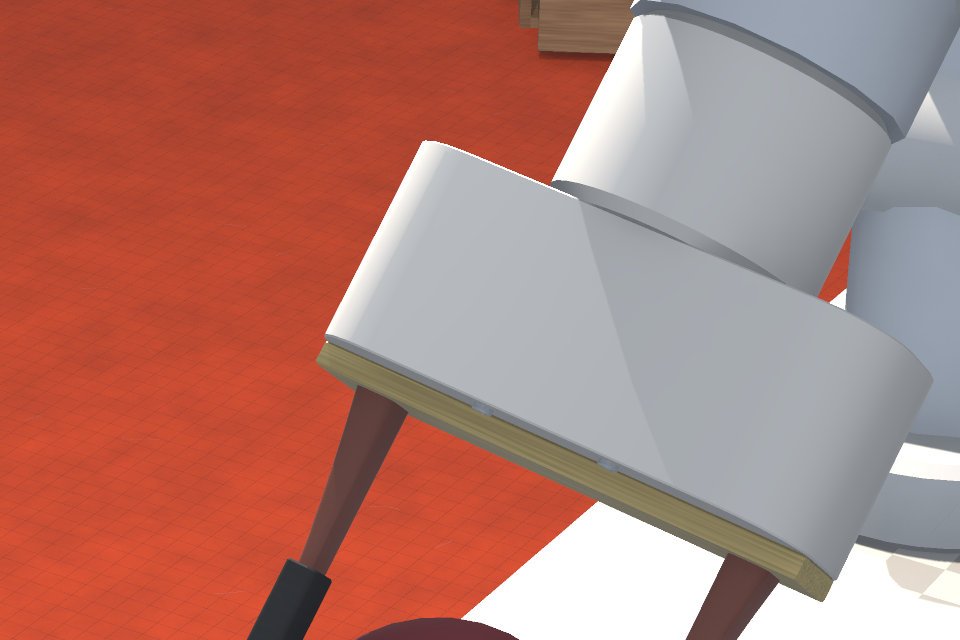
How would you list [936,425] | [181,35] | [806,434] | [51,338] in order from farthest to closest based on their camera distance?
1. [181,35]
2. [51,338]
3. [936,425]
4. [806,434]

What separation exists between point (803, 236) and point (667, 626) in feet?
1.480

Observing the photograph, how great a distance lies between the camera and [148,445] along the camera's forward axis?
287.9 cm

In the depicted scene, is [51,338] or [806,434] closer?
[806,434]

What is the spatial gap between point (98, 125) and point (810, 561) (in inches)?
101.85

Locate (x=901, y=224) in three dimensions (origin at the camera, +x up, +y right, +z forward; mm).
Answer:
(33, 145, 1353)

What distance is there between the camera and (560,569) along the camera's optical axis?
1.354 m

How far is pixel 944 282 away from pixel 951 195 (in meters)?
0.037

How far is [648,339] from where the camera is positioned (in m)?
0.876

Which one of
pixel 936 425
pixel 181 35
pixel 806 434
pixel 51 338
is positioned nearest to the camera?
pixel 806 434

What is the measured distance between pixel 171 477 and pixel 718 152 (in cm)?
198.2

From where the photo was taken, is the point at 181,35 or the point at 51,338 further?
the point at 181,35

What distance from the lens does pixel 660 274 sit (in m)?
0.880

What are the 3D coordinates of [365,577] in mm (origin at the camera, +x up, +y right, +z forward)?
(-178, -79, 2715)

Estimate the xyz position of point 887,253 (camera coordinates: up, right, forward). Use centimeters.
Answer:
(2.3, 14.1, 136.1)

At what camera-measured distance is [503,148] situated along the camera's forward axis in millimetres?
3404

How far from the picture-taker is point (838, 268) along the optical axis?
3.206 m

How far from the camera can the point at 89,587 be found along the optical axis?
2688mm

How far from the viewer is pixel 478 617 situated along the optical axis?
1322mm

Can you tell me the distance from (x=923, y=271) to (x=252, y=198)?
1965mm

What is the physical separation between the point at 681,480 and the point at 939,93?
18.91 inches

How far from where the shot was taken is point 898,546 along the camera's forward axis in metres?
1.375

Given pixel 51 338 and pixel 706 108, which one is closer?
pixel 706 108
